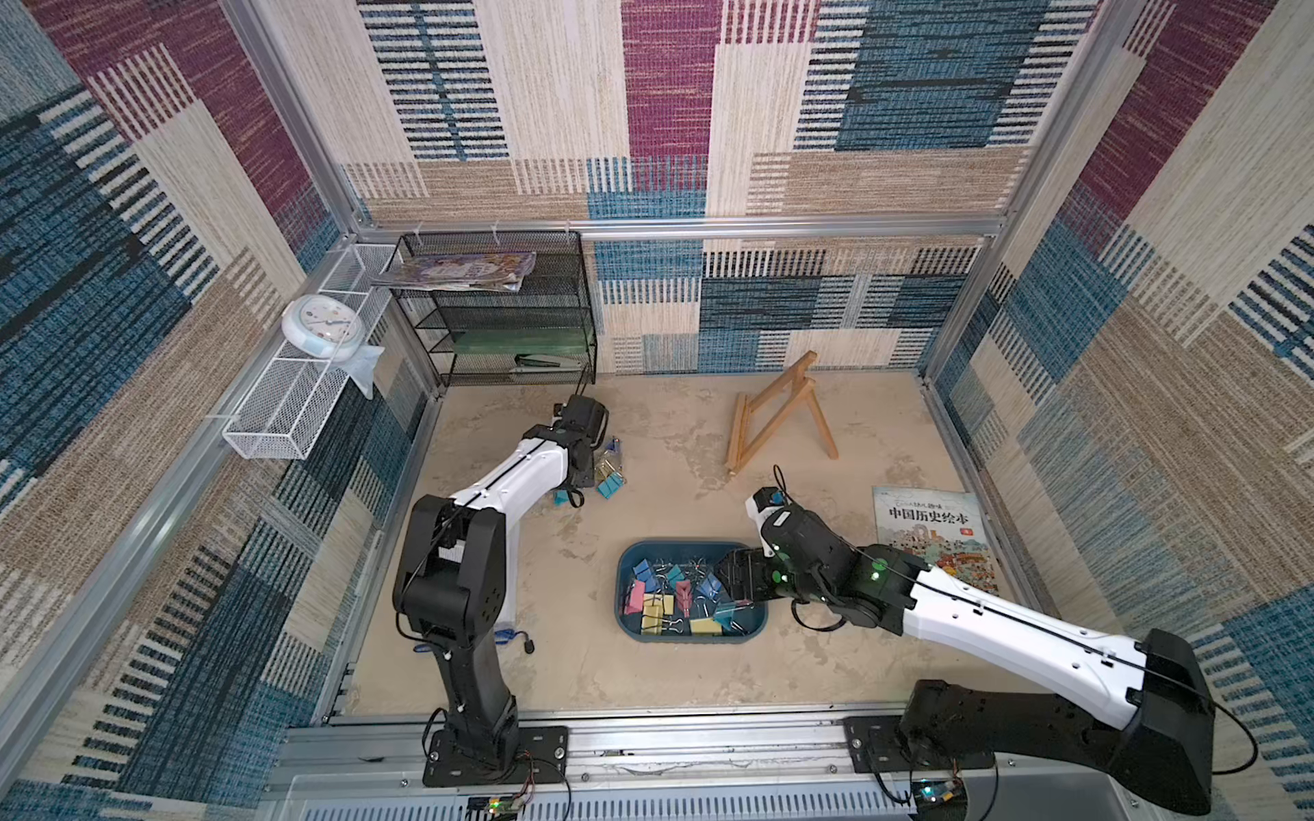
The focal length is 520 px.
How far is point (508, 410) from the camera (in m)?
1.18
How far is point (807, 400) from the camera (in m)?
0.95
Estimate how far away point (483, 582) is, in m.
0.49
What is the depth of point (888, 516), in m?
0.99
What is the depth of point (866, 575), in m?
0.55
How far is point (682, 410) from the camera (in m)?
1.16
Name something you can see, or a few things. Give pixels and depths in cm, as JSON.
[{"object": "olive yellow binder clip", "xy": [701, 627], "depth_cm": 84.9}, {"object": "black wire mesh shelf", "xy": [488, 311], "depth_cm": 112.3}, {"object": "wooden easel stand", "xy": [753, 422], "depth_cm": 109.4}]
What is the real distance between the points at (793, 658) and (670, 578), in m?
0.24
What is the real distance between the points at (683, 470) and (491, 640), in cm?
55.1
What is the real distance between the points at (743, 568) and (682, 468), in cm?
39.6
